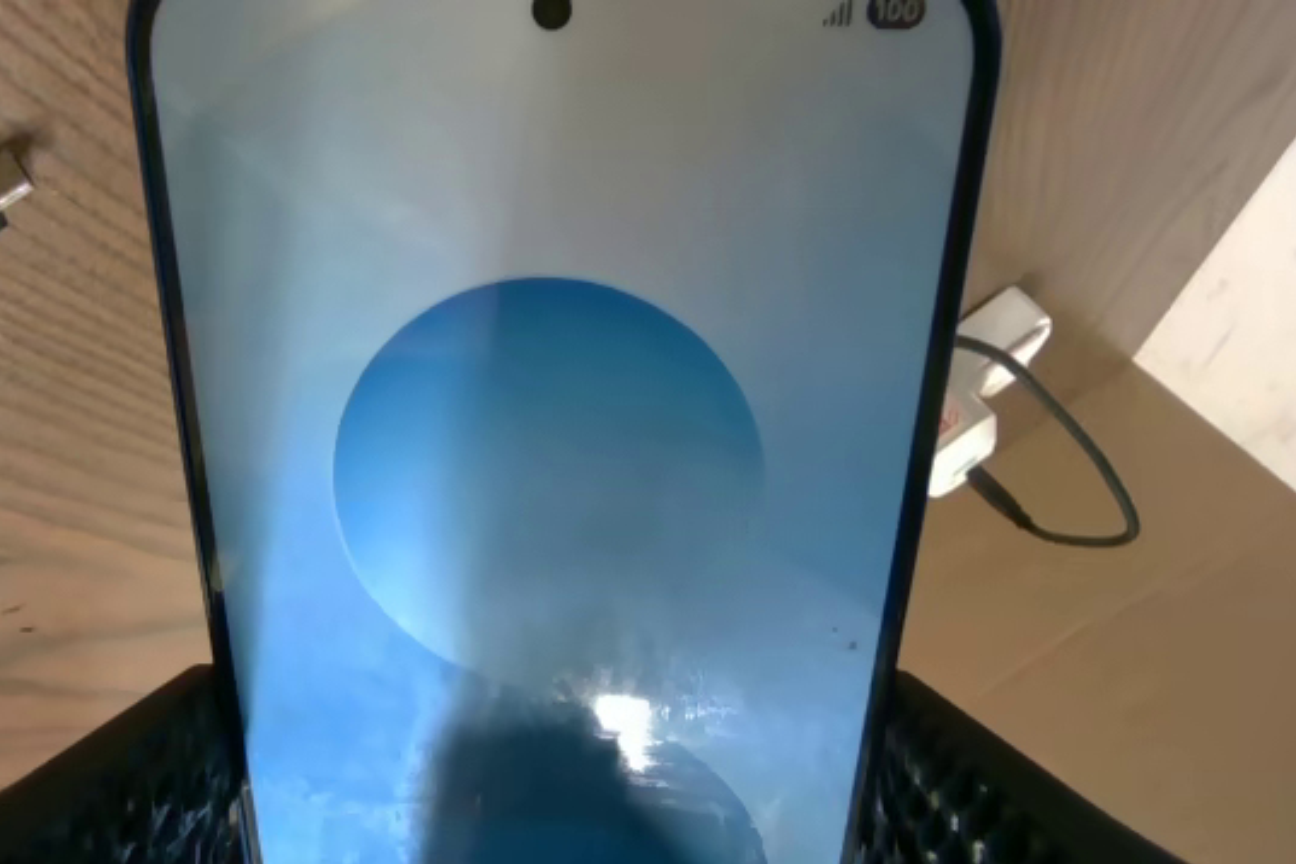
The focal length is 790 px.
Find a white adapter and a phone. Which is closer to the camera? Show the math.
White adapter: at (1012, 324), depth ≈ 39.4 cm
Phone: at (561, 230), depth ≈ 7.2 cm
Compare the depths: 7.2 < 39.4
Closer: phone
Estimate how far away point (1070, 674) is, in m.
0.698
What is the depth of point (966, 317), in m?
0.402
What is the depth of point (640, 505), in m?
0.079
